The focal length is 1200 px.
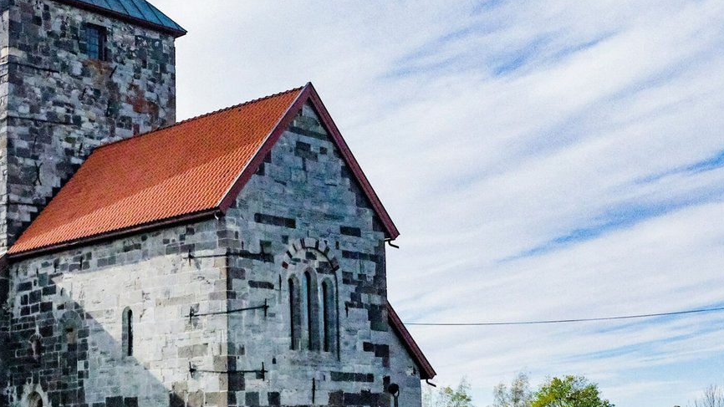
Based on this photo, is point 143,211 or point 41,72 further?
point 41,72

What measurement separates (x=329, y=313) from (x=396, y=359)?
5.33m

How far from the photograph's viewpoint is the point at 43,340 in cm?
3038

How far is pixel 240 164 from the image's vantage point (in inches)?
1097

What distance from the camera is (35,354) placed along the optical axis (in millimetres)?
30564

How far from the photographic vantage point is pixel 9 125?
33.6m

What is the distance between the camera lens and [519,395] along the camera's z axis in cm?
7607

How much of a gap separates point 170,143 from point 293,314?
652 cm

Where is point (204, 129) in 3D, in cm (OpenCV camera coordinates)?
(-412, -192, 3113)

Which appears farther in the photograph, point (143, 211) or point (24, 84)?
point (24, 84)

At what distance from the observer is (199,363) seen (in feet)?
87.5

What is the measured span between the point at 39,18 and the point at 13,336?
9437 millimetres

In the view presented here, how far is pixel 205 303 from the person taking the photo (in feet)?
87.9

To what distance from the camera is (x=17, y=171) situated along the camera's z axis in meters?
33.4

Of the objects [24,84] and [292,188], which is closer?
[292,188]

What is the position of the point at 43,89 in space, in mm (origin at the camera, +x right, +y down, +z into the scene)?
(-9187, -3283, 34288)

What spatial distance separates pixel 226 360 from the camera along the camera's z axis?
2635 cm

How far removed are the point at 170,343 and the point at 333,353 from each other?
158 inches

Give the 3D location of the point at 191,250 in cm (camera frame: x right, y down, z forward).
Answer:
(-390, 107, 2728)

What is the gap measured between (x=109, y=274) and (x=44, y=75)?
26.6 feet

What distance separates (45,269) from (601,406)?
121 ft
